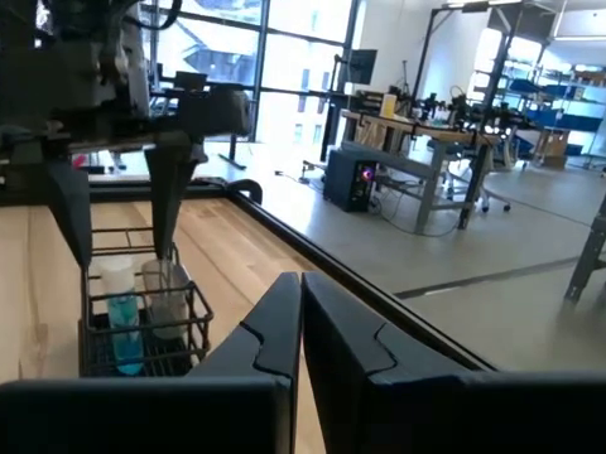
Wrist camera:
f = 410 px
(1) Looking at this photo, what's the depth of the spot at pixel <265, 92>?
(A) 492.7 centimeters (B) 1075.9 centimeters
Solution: A
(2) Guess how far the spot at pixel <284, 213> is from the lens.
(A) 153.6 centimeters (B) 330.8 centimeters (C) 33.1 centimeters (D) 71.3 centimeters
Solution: B
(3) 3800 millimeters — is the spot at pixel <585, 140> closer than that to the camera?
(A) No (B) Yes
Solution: A
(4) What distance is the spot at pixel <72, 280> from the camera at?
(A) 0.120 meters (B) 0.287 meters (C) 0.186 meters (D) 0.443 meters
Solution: D
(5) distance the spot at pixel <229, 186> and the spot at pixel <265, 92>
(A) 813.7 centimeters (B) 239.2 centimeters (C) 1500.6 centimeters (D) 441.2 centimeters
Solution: D
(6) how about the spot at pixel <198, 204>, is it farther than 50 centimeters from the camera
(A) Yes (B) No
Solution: A
